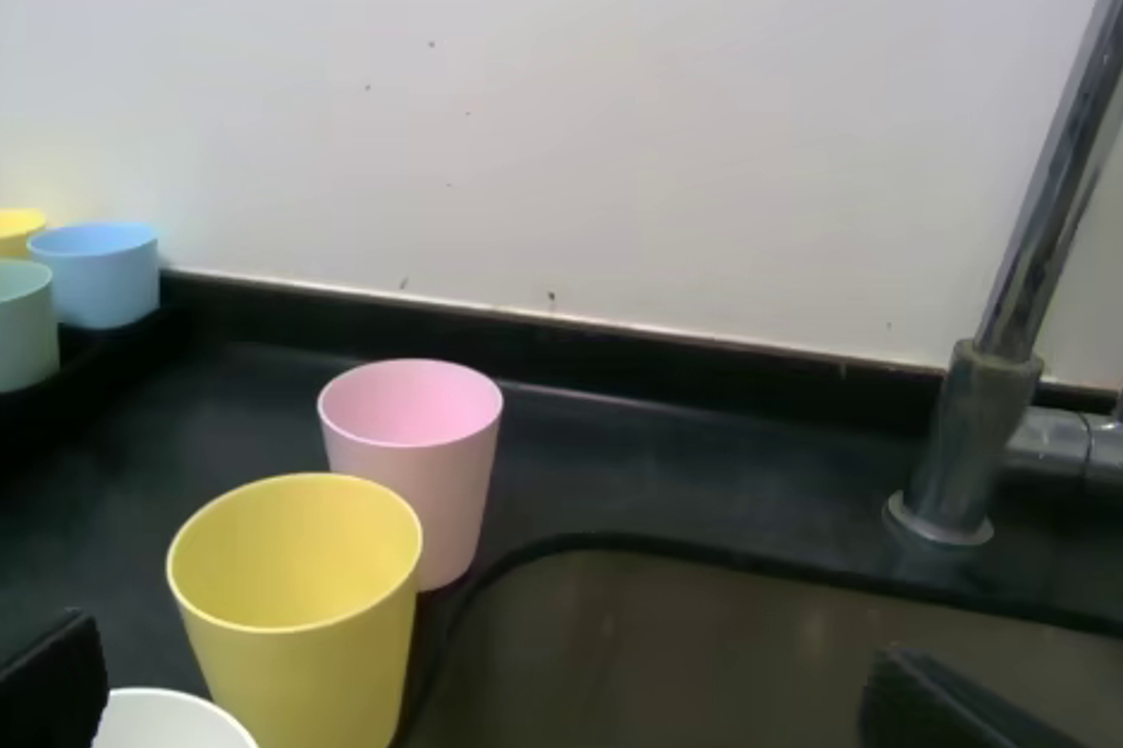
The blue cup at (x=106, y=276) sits 485 mm from the camera.
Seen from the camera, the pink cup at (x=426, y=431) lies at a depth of 366 mm.
